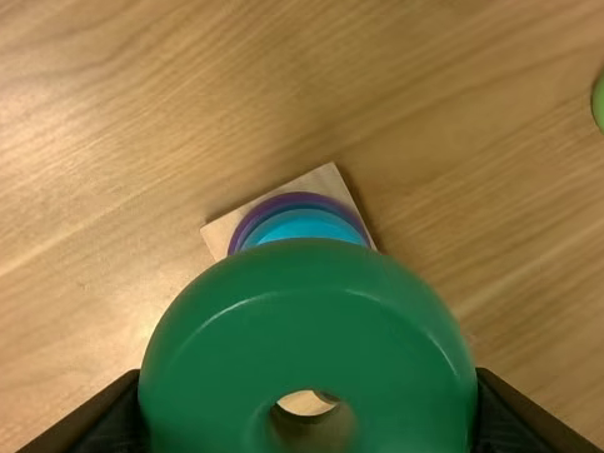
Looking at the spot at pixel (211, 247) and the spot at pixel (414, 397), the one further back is the spot at pixel (211, 247).
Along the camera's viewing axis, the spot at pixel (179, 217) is 11.3 inches out.
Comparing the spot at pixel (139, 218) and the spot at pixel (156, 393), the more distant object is the spot at pixel (139, 218).
